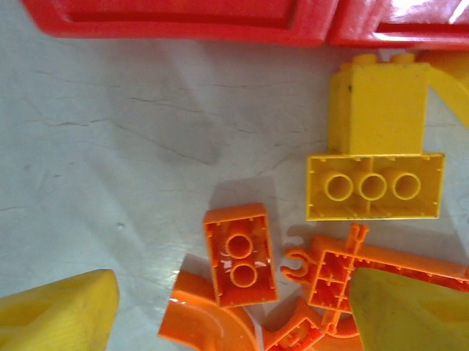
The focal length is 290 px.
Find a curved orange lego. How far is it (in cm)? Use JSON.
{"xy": [194, 323], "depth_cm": 16.2}
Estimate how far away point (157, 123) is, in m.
0.15
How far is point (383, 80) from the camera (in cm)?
11.9
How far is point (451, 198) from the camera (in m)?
0.16
